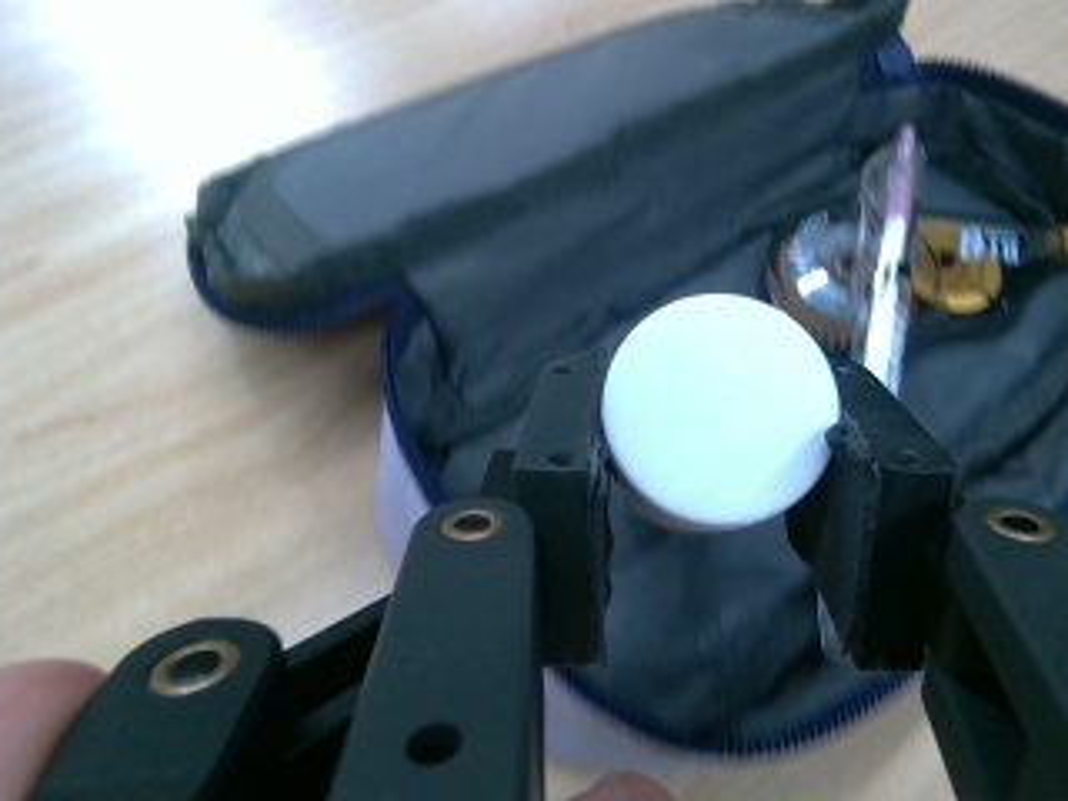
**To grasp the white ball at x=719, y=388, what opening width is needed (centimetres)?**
I'd say 2.9 centimetres.

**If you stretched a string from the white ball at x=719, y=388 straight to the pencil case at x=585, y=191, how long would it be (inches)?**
That's roughly 4.1 inches.

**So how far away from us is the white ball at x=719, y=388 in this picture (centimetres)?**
9.2 centimetres.

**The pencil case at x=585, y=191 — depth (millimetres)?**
Depth: 182 millimetres.

